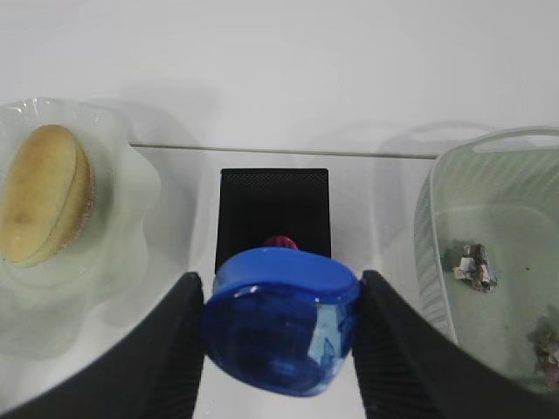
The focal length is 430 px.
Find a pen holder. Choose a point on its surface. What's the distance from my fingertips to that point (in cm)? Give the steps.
Where the fingertips would meet: at (276, 282), depth ≈ 12.1 cm
Pen holder: at (272, 214), depth ≈ 28.3 cm
Ahead = object depth - fingertip depth = 28.3 - 12.1 = 16.2 cm
Right of the fingertips ≈ -0.5 cm
Down from the fingertips ≈ -1.1 cm
Total distance = √(ahead² + right² + down²) = √(16.2² + (-0.5)² + (-1.1)²) = 16.2 cm
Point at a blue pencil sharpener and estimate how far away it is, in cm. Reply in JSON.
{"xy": [281, 319], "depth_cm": 10.8}
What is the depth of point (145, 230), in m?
0.387
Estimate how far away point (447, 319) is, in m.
0.257
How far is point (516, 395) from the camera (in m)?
0.064
